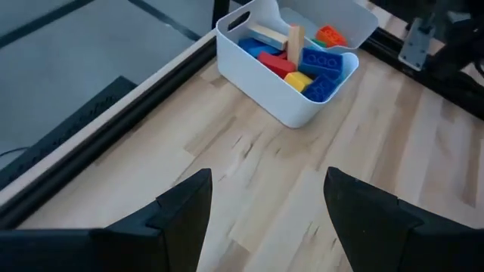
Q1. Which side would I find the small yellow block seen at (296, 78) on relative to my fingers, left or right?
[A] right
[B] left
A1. A

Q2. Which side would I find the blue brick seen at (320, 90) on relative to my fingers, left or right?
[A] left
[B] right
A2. B

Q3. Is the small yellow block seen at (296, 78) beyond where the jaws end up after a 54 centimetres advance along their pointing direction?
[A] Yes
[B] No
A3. B

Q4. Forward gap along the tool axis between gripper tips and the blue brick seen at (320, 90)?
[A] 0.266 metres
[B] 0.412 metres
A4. A

